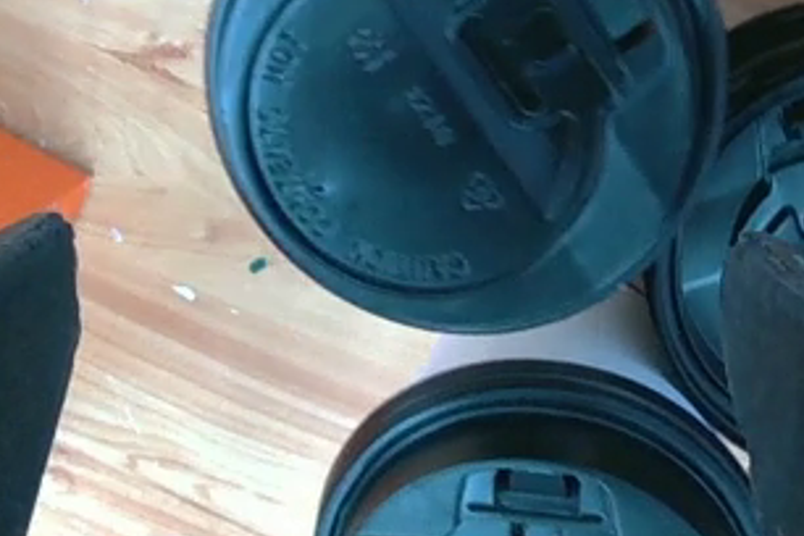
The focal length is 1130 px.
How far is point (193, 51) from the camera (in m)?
0.316
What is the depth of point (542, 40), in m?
0.169
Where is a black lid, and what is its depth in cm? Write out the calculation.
Location: (463, 40)
Edges: (208, 74), (723, 74)
Span in the image = 723 - 208 = 515 px
Actual span ≈ 8.1 cm
Depth = focal length * actual span / span in the image = 1130 * 8.1 / 515 = 17.8 cm
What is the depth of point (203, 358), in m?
0.341
